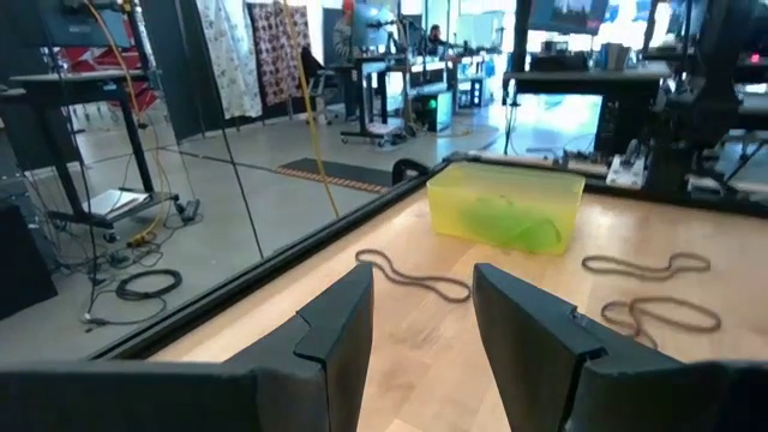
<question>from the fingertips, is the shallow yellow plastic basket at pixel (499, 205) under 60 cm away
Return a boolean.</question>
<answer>True</answer>
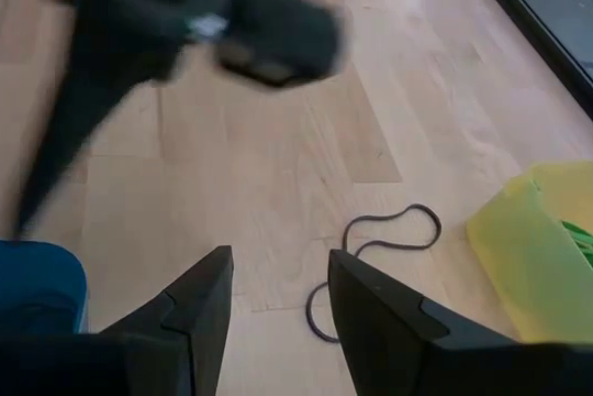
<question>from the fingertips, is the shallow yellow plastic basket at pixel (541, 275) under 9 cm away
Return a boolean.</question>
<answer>False</answer>
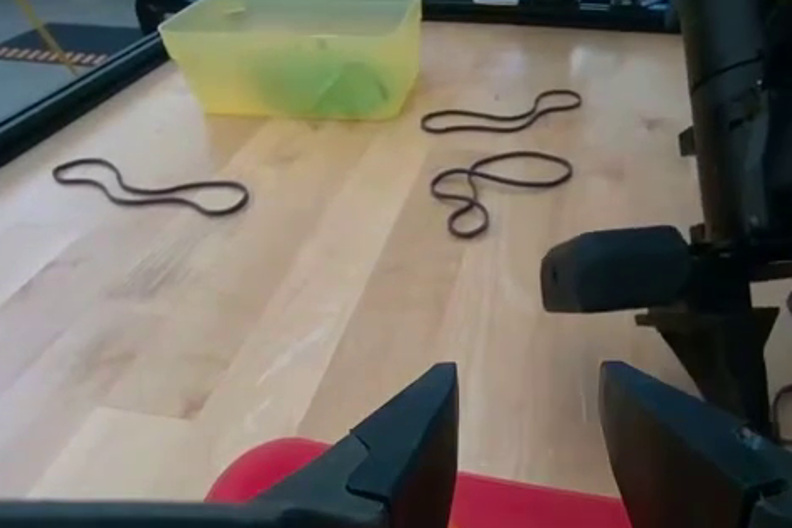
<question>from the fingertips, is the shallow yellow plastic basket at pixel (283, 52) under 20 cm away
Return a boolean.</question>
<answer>False</answer>
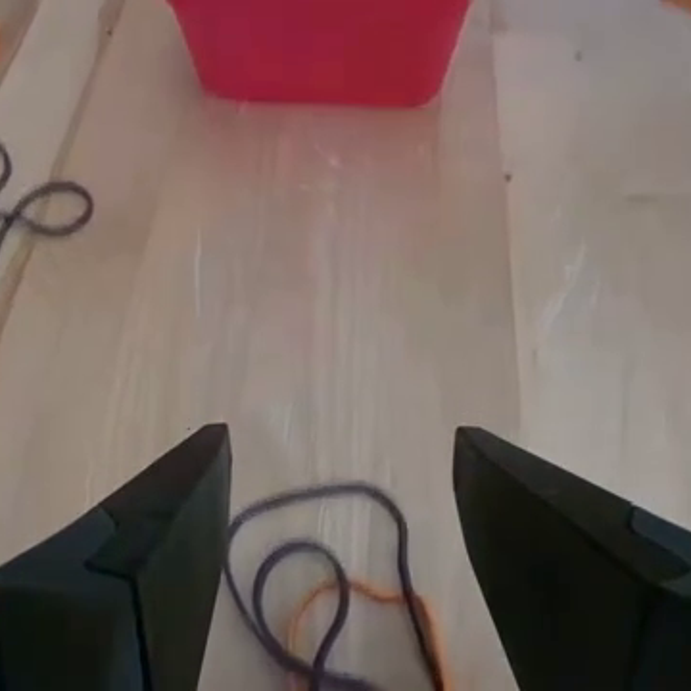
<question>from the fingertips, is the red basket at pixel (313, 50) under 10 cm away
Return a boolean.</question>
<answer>False</answer>
